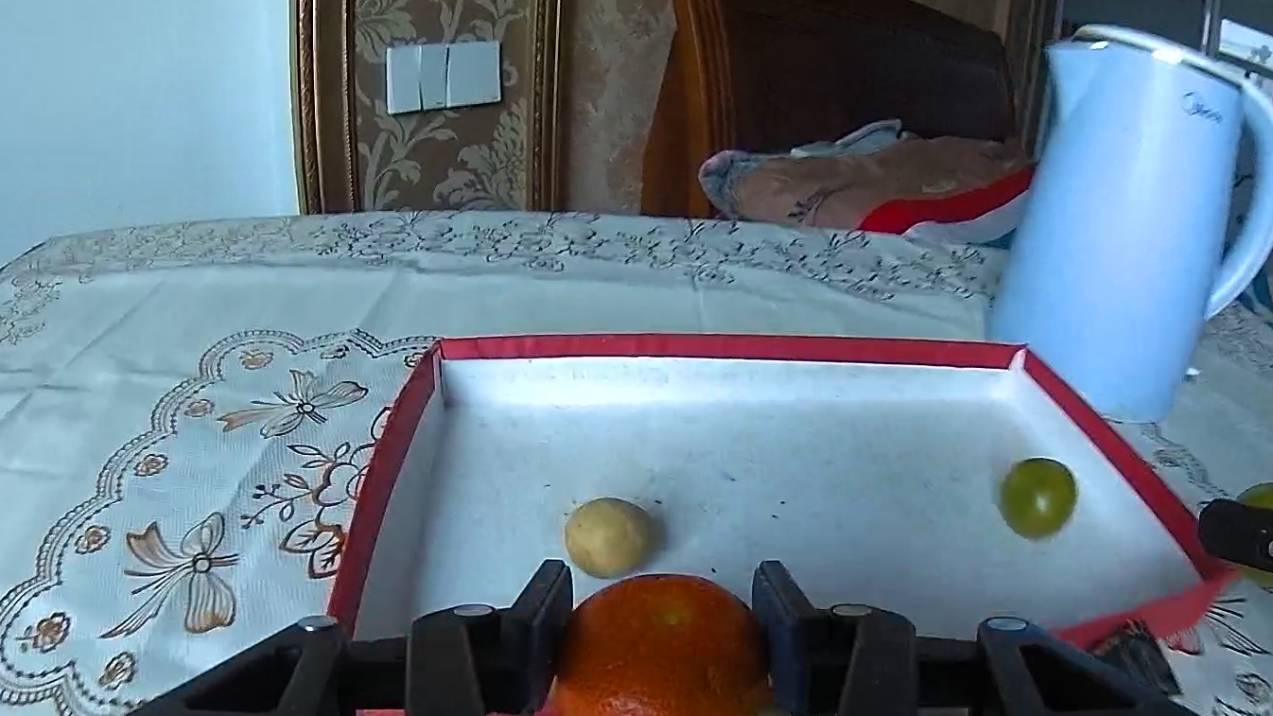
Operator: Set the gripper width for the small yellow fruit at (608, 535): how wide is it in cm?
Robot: 3.0 cm.
